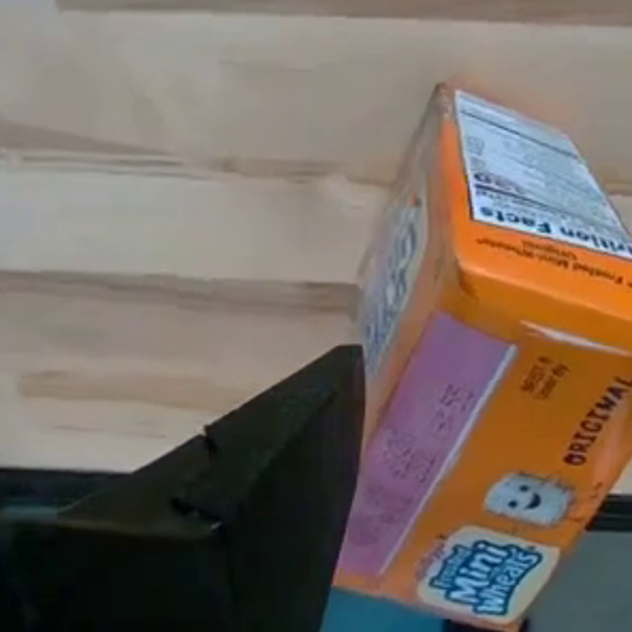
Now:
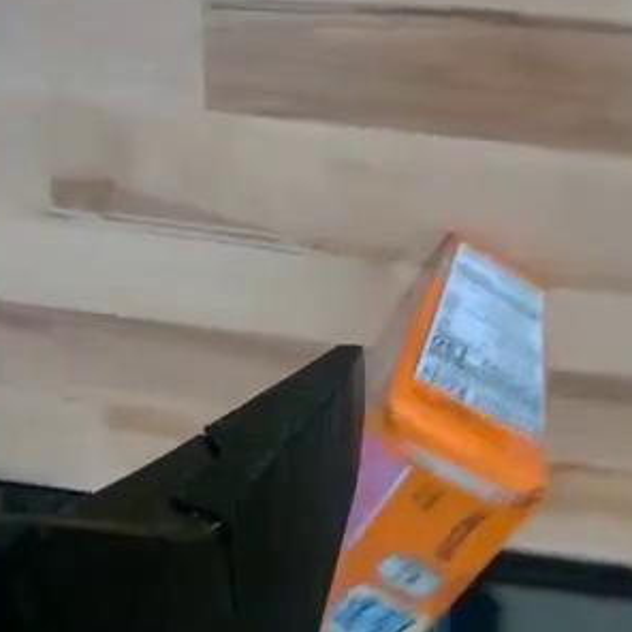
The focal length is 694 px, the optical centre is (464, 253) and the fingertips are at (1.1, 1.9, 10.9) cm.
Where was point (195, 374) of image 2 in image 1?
[117, 329]
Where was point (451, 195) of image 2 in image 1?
[384, 86]
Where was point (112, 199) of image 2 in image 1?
out of view
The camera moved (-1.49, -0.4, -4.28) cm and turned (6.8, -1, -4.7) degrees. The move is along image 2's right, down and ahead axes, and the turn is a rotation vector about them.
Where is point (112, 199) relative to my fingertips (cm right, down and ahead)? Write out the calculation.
Same point in image 1: out of view, so can't triangulate
Depth by eye ≈ 26.9 cm
Right of the camera ≈ -13.8 cm
Down from the camera ≈ -2.1 cm
Offset = (right, down, depth) - fingertips = (-13.8, -2.1, 26.9) - (1.1, 1.9, 10.9) = (-14.9, -4.0, 16.0) cm
Between the fingers? no
